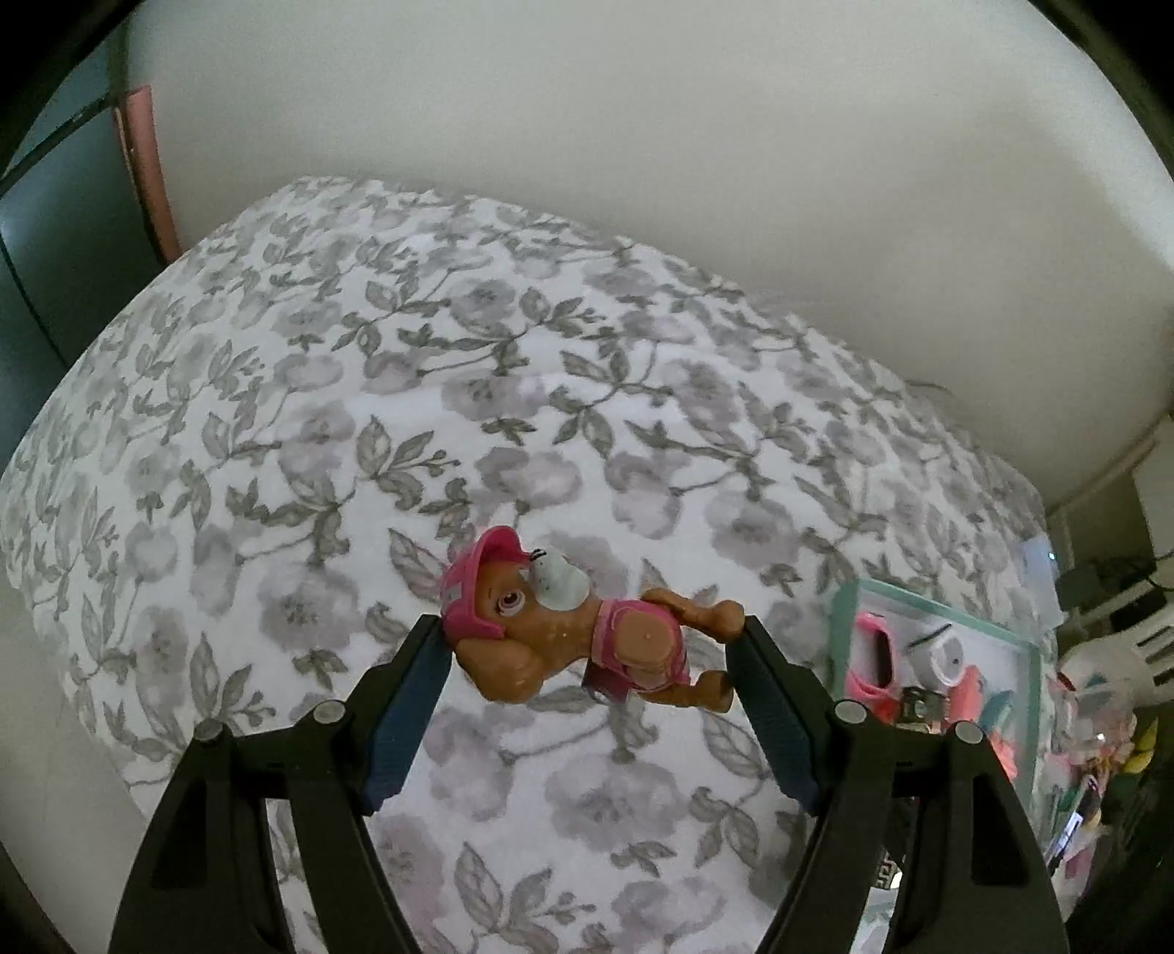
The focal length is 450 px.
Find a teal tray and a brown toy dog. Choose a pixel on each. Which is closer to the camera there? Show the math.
Teal tray: pixel (890, 601), depth ≈ 27.1 cm
Brown toy dog: pixel (523, 614), depth ≈ 9.7 cm
Compare the depths: 9.7 < 27.1
Answer: brown toy dog
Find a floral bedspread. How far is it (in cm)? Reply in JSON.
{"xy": [365, 376], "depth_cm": 30.9}
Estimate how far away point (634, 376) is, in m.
0.346
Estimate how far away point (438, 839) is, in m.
0.180
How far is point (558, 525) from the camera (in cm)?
27.7
